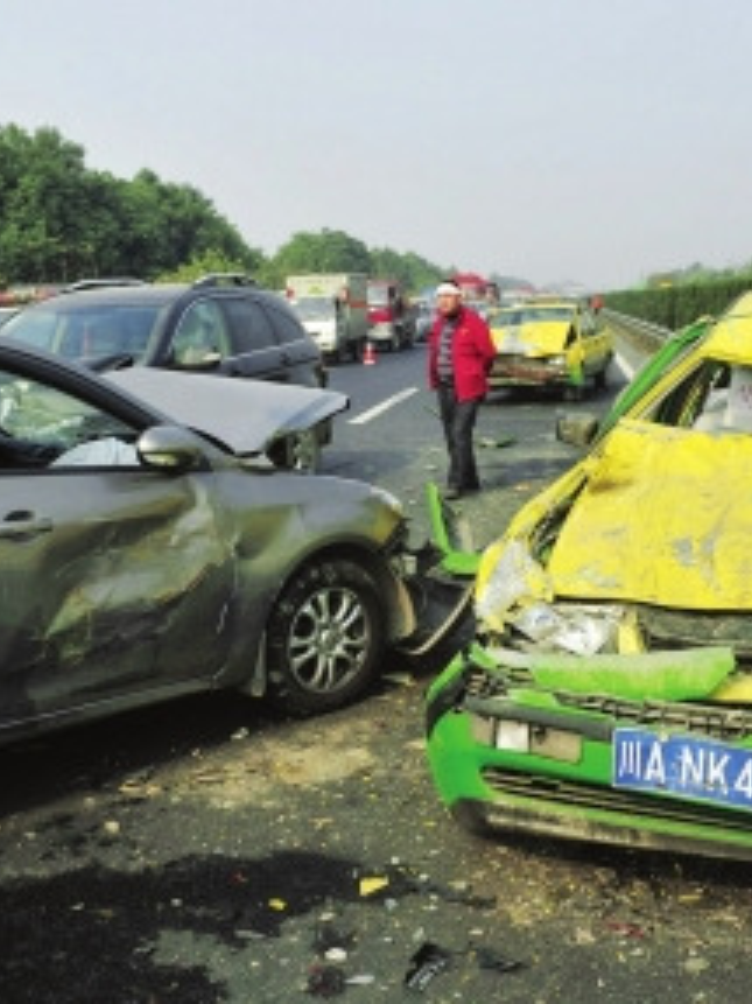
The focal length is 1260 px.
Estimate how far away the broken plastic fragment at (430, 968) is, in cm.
313.8
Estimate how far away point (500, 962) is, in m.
3.131
